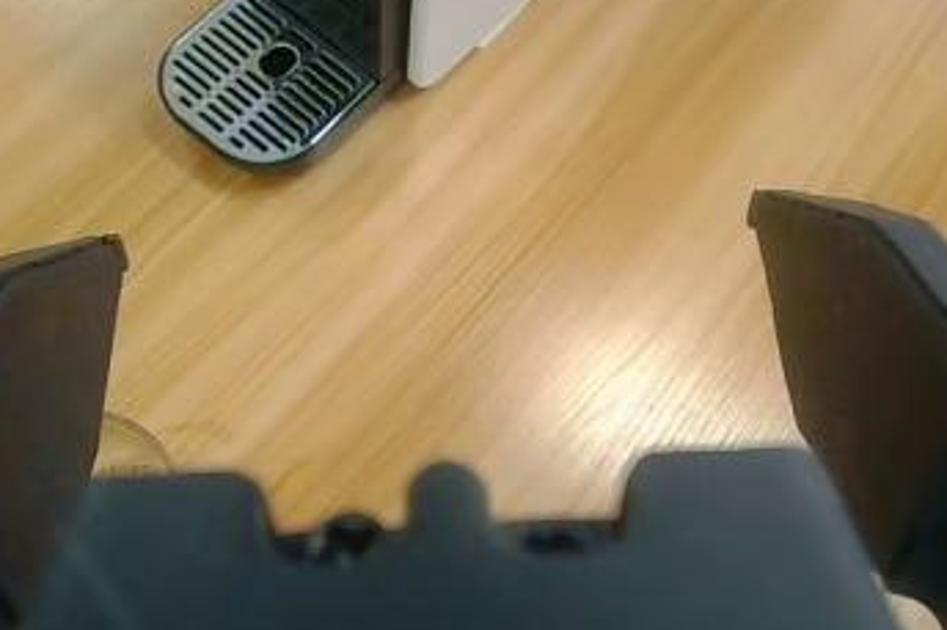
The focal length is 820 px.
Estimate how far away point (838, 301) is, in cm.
10.0
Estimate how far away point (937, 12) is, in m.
0.45
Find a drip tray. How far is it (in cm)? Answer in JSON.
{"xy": [257, 86], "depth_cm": 37.3}
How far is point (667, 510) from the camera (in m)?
0.05
